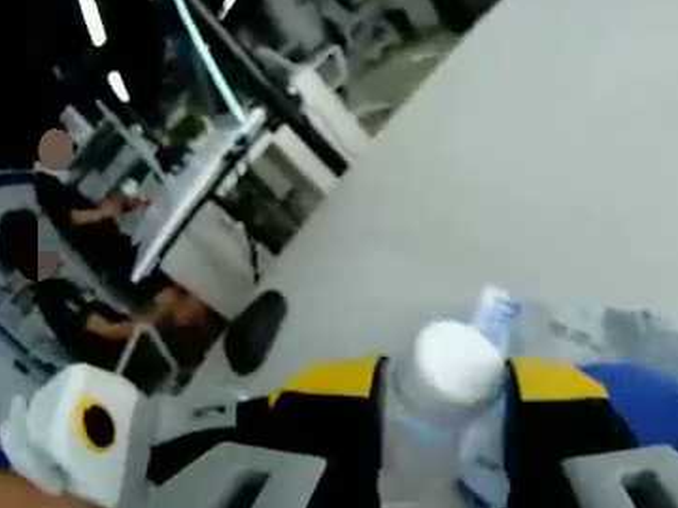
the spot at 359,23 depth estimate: 3959mm.
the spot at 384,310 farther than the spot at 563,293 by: 112mm.
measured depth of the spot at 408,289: 312mm.
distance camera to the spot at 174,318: 1565mm.
